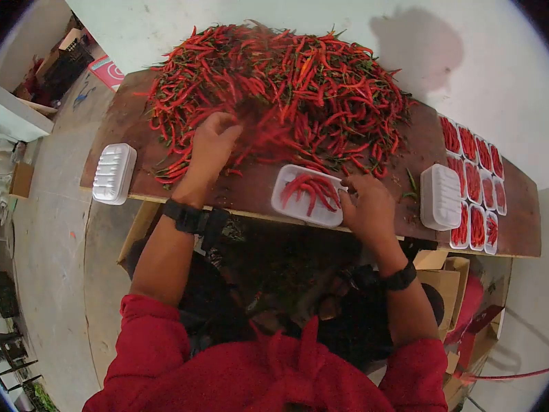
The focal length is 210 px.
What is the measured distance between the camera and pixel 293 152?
395 mm

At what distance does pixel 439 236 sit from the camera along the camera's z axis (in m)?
0.387

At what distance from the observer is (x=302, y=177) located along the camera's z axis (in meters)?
0.390

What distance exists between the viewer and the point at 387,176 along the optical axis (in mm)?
401

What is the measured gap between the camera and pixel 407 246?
0.454 meters

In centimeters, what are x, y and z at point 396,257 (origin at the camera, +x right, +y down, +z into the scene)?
(17.2, 7.0, 25.5)

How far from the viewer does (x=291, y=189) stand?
15.16 inches

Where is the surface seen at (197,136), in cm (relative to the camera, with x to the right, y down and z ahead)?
(-11.2, -10.3, 28.3)

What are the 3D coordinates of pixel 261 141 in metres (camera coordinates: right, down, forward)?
(-0.024, -0.127, 0.400)

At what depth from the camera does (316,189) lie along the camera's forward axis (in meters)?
0.384

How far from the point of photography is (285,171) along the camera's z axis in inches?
15.30

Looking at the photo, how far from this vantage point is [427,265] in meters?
0.486

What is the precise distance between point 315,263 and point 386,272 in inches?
17.28
